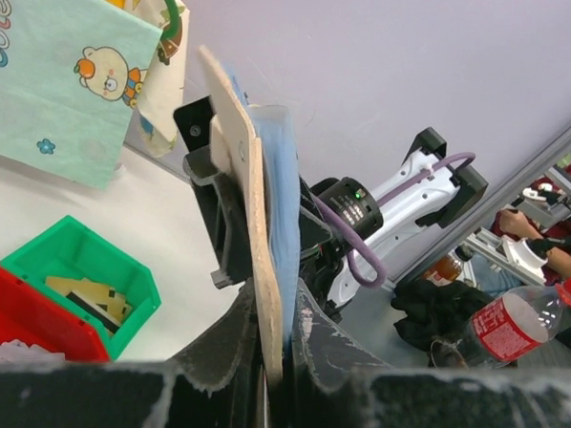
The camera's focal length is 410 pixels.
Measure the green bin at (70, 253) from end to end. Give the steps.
Physical span ~ 18.1 cm
Edge pixels: (37, 236), (142, 324)
Span in the image = sqrt((142 - 37)**2 + (324 - 236)**2) = 137 px
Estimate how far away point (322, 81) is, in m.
0.781
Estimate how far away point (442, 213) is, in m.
0.493
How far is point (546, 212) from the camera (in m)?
1.000
